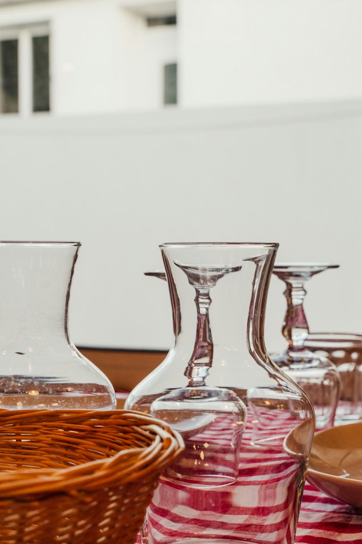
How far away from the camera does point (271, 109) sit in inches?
89.4

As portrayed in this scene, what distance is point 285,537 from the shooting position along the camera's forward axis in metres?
0.67

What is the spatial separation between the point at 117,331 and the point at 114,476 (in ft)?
6.30

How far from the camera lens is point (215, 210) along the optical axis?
2.32m

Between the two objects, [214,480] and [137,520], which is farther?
[214,480]

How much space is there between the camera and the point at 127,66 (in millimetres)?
2363

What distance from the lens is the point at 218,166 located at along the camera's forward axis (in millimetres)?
2312

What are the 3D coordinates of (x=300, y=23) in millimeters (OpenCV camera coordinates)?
(293, -606, 2238)

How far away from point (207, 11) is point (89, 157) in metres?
0.48

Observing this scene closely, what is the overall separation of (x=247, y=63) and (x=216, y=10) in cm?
15

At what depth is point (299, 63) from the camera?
2252 mm

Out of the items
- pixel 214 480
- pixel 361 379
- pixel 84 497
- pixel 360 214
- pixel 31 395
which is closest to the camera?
pixel 84 497

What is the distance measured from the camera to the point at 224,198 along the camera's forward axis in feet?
7.59

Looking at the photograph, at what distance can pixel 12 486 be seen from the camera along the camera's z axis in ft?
1.49

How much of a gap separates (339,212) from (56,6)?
92 centimetres

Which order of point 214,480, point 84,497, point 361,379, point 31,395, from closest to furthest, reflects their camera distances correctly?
point 84,497
point 214,480
point 31,395
point 361,379

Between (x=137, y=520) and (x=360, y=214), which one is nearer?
(x=137, y=520)

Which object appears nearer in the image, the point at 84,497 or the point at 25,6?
the point at 84,497

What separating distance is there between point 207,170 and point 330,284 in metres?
0.43

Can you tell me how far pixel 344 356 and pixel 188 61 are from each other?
1.12 metres

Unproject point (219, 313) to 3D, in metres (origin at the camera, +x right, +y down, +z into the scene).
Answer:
(0.03, 0.03, 0.70)

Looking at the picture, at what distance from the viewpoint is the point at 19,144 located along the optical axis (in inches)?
96.8

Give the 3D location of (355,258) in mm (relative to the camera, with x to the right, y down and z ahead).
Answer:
(427, -33, 2203)
